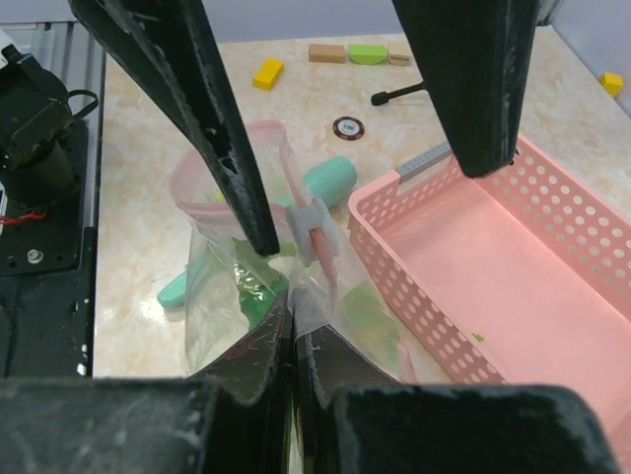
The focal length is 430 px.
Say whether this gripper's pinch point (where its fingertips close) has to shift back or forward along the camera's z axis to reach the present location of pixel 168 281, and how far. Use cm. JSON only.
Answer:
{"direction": "forward", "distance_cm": 25.5}

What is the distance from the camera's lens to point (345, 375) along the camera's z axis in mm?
79

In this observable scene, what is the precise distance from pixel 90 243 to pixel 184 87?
0.403 metres

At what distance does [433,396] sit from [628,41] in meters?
0.809

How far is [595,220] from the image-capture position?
0.409 m

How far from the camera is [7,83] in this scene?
32.3 cm

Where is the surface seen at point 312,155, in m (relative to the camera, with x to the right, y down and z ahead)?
(-0.005, -0.097, 0.508)

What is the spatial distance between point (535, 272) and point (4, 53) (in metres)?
0.516

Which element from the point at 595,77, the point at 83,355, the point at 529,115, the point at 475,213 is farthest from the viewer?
the point at 595,77

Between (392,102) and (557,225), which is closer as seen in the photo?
(557,225)

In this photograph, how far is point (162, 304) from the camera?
1.234 feet

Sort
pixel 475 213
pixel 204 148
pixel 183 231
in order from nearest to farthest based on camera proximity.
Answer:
pixel 204 148
pixel 183 231
pixel 475 213

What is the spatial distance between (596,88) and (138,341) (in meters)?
0.708

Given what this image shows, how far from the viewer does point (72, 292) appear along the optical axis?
0.385m

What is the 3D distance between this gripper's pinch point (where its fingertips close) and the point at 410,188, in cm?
29.8

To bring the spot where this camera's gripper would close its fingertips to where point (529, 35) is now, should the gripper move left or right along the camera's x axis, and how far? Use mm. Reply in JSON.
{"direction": "right", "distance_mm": 47}

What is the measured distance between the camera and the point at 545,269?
0.450 metres

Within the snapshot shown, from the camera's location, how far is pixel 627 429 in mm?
355

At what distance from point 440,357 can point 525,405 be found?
366mm

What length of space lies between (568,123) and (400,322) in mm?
401

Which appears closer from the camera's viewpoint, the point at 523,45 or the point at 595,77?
the point at 523,45

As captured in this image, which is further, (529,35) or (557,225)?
(557,225)

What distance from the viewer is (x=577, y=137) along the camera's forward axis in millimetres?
575

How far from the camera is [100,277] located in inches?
15.68

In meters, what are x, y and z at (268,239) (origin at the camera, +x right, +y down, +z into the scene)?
(-0.010, 0.001, 0.093)

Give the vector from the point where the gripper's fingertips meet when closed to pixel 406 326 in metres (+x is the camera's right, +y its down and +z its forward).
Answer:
(0.092, 0.062, 0.252)

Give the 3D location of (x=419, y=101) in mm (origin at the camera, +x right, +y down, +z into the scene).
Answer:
(141, -184, 583)
